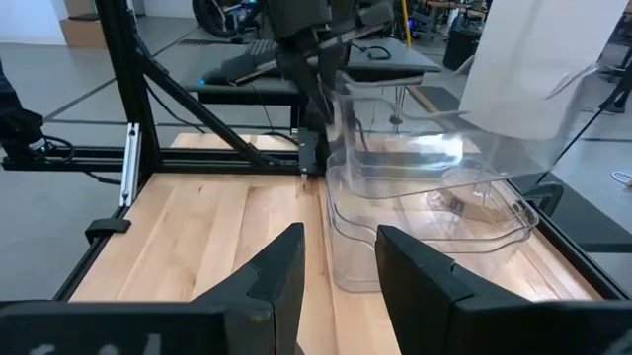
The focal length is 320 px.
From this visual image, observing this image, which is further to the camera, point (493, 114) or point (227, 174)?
point (227, 174)

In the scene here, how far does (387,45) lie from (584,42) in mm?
756

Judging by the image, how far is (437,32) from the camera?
5408mm

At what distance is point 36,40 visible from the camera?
435.5 cm

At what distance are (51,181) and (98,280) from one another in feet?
6.503

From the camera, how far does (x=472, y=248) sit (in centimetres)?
52.0

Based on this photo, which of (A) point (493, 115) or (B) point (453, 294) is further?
(A) point (493, 115)

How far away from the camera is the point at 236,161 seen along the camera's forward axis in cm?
67.3

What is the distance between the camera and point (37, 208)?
5.666ft

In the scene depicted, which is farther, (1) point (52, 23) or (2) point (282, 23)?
(1) point (52, 23)

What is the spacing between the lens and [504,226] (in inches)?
22.53

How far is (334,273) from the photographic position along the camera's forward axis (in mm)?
453

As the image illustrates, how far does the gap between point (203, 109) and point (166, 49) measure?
385.3 cm

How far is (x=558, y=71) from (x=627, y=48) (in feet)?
20.204

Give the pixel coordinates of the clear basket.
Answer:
[425, 159]

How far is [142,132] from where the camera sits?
0.598 meters

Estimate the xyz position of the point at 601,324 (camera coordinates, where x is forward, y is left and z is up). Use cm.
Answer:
(3.5, -3.2, -1.6)

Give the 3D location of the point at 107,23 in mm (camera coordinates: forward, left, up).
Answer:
(489, 319, 242)
